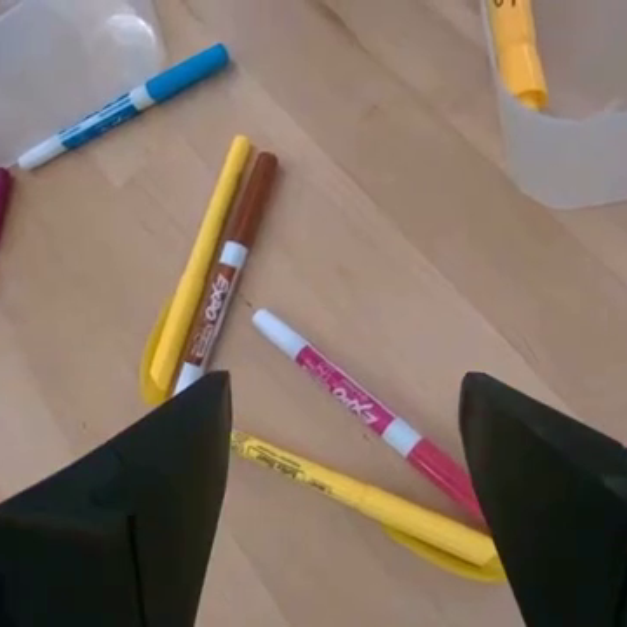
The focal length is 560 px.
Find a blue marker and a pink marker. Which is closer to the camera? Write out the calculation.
Blue marker: pixel (206, 61), depth: about 29.2 cm
Pink marker: pixel (427, 458), depth: about 21.5 cm
Compare the depths: 21.5 < 29.2
Closer to the camera: pink marker
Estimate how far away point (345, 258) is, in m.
0.253
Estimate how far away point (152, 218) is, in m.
0.292
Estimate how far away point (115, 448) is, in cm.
7.2
